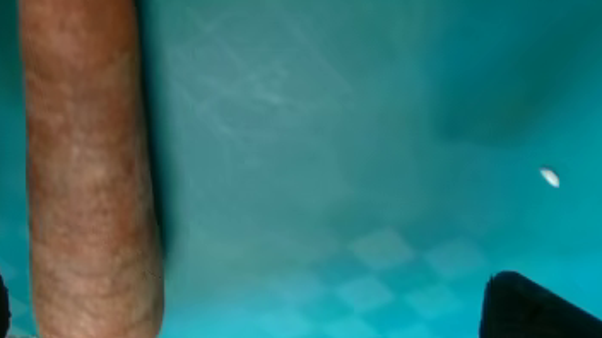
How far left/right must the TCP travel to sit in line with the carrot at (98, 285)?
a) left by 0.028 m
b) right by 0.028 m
a
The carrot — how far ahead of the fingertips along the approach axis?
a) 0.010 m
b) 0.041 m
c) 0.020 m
a
